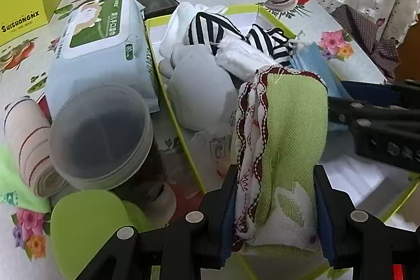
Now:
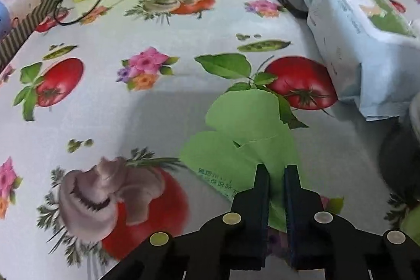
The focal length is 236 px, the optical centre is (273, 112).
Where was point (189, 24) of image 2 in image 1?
[10, 76]
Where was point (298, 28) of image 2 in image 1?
hidden
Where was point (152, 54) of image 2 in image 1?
out of view
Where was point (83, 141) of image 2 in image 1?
out of view
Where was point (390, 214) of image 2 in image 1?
hidden
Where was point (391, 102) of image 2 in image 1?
hidden
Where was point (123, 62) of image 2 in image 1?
out of view
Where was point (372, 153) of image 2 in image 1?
hidden
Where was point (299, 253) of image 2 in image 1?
on the gripper
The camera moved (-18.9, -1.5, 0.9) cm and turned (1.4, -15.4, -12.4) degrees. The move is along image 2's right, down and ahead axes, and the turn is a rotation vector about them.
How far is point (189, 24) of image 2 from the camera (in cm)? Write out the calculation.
In image 1: (10, 76)
Lens distortion: too large to triangulate
Depth ≈ 23.5 cm
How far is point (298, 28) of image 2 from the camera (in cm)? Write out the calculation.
In image 1: hidden, so can't triangulate
Depth ≈ 25.9 cm
